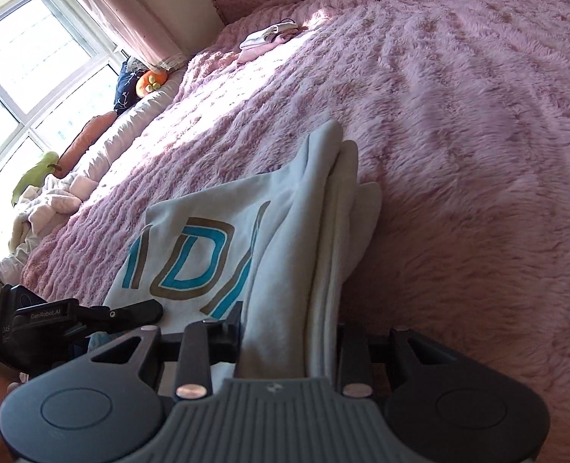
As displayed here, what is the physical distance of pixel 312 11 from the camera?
1070 mm

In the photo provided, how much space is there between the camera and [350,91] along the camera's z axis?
339 millimetres

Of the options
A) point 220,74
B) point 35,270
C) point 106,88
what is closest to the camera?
point 35,270

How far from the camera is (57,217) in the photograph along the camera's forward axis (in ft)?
2.945

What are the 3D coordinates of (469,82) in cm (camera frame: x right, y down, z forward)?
(19.9, -16.2, 22.5)

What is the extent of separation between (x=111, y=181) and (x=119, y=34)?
1068mm

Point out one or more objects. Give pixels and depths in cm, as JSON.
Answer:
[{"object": "bedspread", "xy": [468, 140], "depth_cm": 18.3}]

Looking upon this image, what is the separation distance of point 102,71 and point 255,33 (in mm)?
1496

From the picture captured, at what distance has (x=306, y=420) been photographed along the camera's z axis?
50 mm

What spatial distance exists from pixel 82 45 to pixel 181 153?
2.131 meters

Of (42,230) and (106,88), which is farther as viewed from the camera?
(106,88)

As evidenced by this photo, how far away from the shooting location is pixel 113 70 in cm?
172.8

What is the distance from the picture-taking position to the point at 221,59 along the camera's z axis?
1207 mm

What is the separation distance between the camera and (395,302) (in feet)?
0.487

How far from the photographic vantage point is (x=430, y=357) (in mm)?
72

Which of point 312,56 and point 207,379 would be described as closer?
point 207,379

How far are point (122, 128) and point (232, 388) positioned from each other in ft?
4.730

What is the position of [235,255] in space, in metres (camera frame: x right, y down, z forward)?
(-0.032, 0.015, 0.183)
